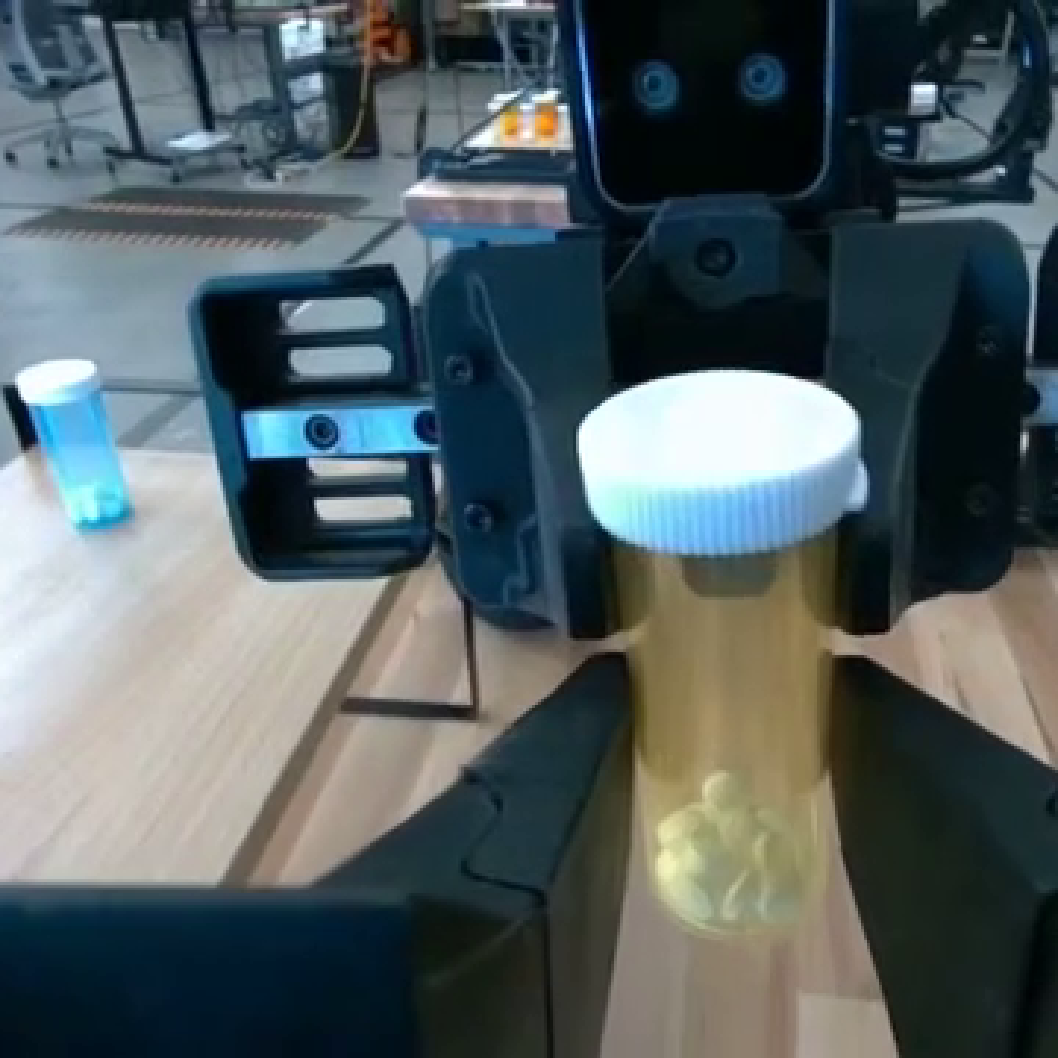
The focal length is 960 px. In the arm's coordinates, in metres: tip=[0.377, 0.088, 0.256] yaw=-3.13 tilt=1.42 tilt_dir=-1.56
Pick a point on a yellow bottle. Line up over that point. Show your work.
Yellow bottle: at (727, 662)
Where the gripper would land: (747, 703)
Gap right in the image ≈ -0.003 m
Gap up in the image ≈ -0.013 m (as if seen from straight overhead; perspective puts the point's pixel above the landing spot)
Image right, in the arm's axes = (cos(yaw), sin(yaw)) = (cos(-3.13), sin(-3.13)) = (-1.000, -0.012)
Image up, in the arm's axes = (-sin(yaw), cos(yaw)) = (0.012, -1.000)
Move = gap right * image right + gap up * image up = -0.003 * (-1.000, -0.012) + (-0.013) * (0.012, -1.000) = (0.003, 0.013) m
Target = tip + move = (0.377, 0.088) + (0.003, 0.013) = (0.380, 0.101) m
Length of the move = sqrt(0.003^2 + 0.013^2) = 0.013 m
Lined up to begin with (within 0.02 m)? 0.013 < 0.02, so yes
